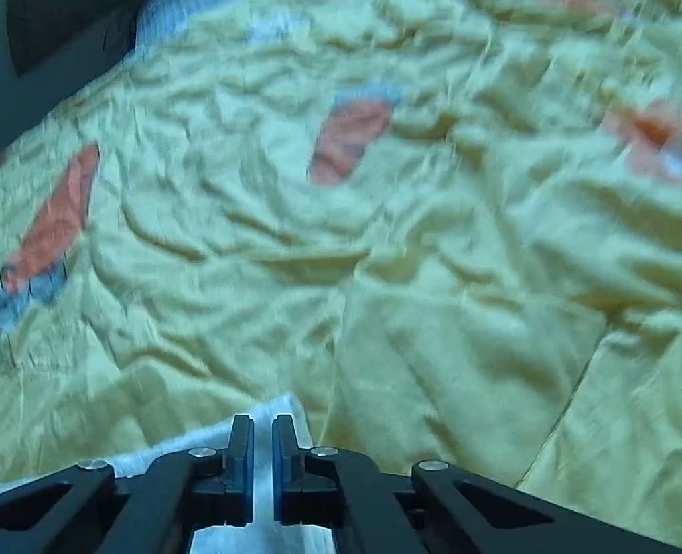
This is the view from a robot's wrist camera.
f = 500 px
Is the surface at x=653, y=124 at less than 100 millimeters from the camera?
nope
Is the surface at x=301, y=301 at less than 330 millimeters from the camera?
yep
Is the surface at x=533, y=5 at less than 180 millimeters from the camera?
nope
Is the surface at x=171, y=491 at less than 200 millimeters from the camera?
yep
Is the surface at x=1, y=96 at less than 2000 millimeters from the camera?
yep
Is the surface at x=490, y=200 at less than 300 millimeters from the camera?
yep
